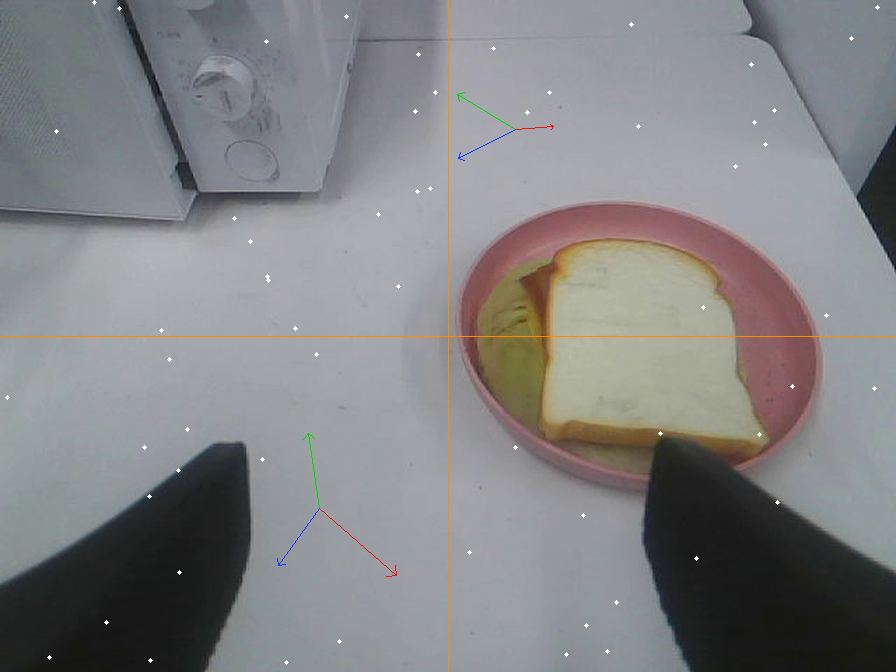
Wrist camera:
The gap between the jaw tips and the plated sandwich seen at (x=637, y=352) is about 0.275 m.
